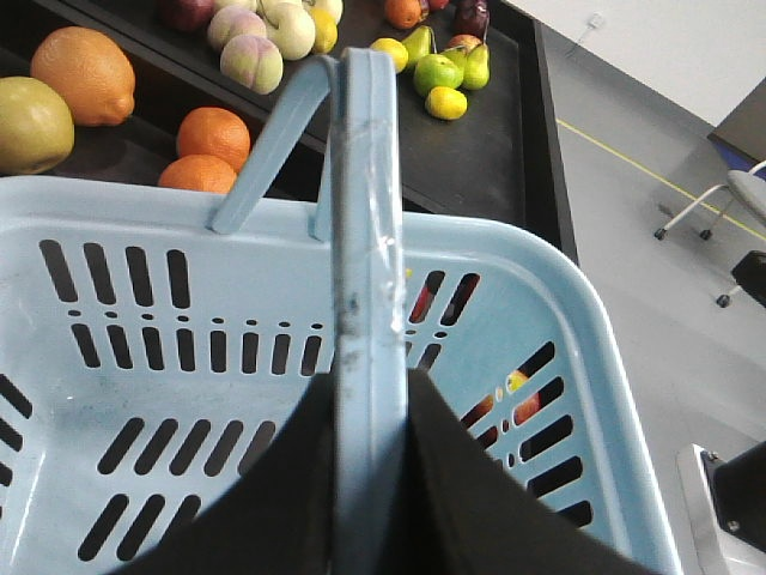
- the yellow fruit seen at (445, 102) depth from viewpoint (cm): 100.2
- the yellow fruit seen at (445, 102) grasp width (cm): 7.1
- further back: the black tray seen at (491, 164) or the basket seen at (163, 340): black tray
